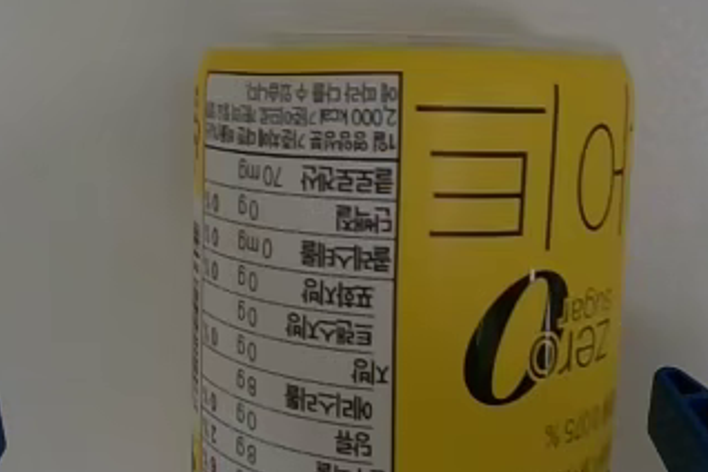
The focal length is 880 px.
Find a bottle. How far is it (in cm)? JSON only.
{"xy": [401, 439], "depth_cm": 10.6}
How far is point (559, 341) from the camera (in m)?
0.109
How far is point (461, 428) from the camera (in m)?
0.106
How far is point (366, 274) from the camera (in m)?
0.105
